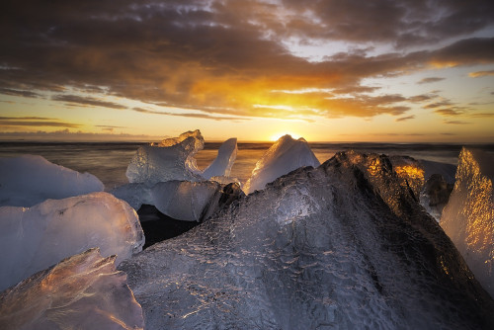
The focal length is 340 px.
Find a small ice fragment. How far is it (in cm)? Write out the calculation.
Pixel: (167, 160)
Opposite edges: (126, 175), (204, 145)
Span in the image = √((204 - 126)² + (175 - 145)²) = 84 px
Physical span ≈ 75.7 cm
Depth = focal length × physical span / span in the image = 340 × 75.7 / 84 = 306.4 cm
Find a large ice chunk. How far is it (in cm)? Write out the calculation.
Pixel: (191, 199)
Opposite edges: (153, 201), (242, 194)
Span in the image = √((242 - 153)² + (201 - 194)²) = 89 px
Physical span ≈ 62.9 cm
Depth = focal length × physical span / span in the image = 340 × 62.9 / 89 = 240.3 cm
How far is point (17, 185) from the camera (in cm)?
221.3
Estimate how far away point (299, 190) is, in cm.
140.0
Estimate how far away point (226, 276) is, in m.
1.23
